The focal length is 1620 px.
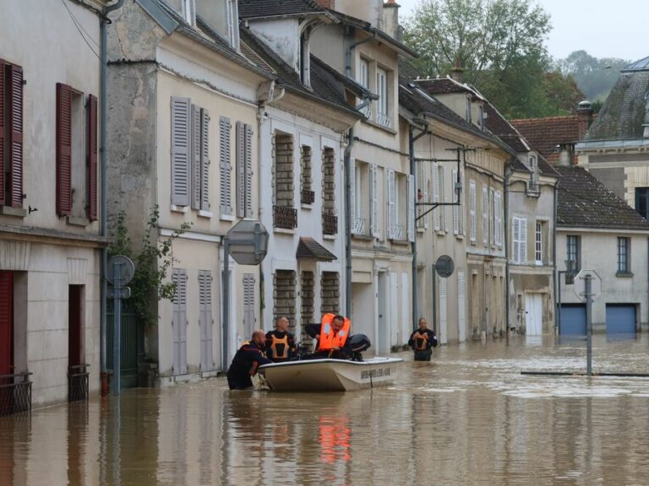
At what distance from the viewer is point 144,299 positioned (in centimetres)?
2706

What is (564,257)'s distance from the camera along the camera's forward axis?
71405 millimetres

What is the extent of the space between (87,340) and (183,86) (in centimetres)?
623

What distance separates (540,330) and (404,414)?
47.8 metres

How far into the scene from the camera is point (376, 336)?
4314cm

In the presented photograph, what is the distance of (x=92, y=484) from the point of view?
1301 centimetres

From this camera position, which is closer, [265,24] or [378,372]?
[378,372]

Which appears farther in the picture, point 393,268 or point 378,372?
point 393,268

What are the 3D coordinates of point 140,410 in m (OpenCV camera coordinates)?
(-2.48, 2.26, 21.81)

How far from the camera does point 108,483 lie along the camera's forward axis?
13070 mm

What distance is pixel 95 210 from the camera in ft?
80.9

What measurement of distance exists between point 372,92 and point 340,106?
4357 millimetres

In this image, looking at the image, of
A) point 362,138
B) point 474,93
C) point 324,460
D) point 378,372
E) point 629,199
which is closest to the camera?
point 324,460

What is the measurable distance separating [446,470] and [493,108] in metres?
52.3

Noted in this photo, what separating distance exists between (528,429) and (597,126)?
6063cm

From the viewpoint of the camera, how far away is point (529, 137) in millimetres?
77450

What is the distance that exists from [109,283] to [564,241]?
48.5 meters

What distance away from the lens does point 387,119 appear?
145 feet

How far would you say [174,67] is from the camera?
92.2ft

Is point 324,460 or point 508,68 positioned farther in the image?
point 508,68

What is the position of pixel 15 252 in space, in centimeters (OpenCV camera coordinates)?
(-408, 13, 2131)

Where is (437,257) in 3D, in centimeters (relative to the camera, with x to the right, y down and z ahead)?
(351, 46, 5054)

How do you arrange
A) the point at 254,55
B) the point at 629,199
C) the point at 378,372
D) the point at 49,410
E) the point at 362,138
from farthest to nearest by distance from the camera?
the point at 629,199 > the point at 362,138 > the point at 254,55 > the point at 378,372 > the point at 49,410
